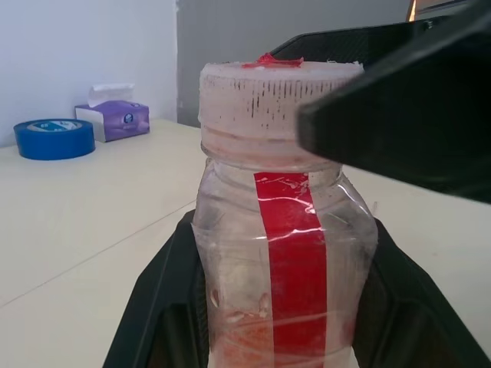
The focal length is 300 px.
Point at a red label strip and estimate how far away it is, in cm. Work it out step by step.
Pixel: (292, 225)
Edge pixels: (270, 269), (326, 263)
Span in the image = √((326 − 270)² + (269 − 263)²) = 56 px
Physical span ≈ 1.1 cm
Distance from the camera = focal length × physical span ÷ span in the image = 300 × 1.1 ÷ 56 = 5.9 cm
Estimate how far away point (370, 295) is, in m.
0.064
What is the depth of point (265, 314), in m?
0.063
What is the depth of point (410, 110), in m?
0.049
